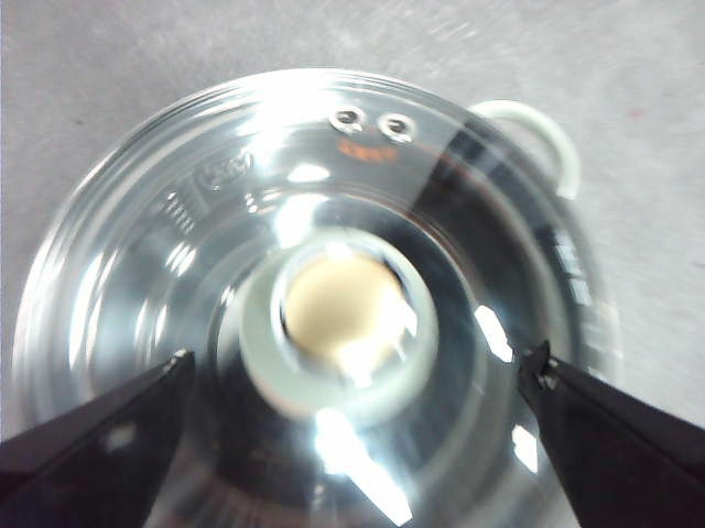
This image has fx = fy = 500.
Input: Would the lid at (219, 198) lead if the knob at (347, 315) and the lid at (219, 198) got reeled in toward the camera together?
Output: No.
Input: With pixel rows counted downward from the top edge, which has the smaller row number, the knob at (347, 315) or the lid at (219, 198)?
Output: The lid.
Input: If a sensor reports each object's distance from the lens in meters, which reading would be higher, the knob at (347, 315) or the lid at (219, 198)?
Output: The lid.
Input: If you average the pixel positions of the knob at (347, 315) and the lid at (219, 198), is the result to the right or left of the knob at (347, 315)?
Output: Left.
Input: Tap the knob at (347, 315) on its side nearest the lid at (219, 198). Does it scoot left or right as the camera sees it?
Output: Right.
